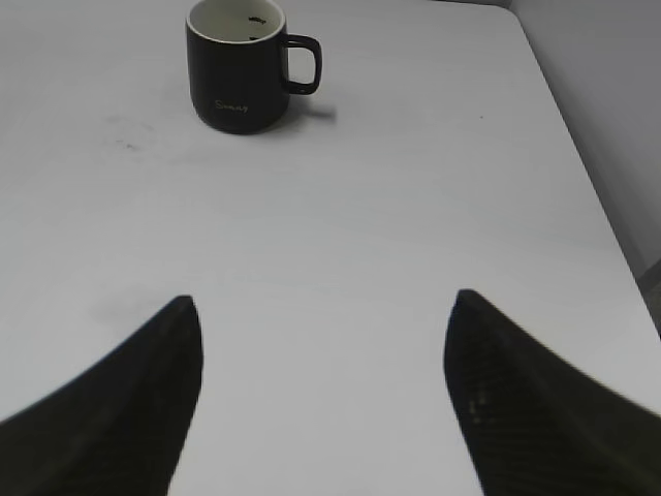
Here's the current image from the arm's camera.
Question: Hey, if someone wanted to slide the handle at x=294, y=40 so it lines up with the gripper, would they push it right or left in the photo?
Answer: right

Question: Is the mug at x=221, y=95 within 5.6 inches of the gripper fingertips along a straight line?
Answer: No.

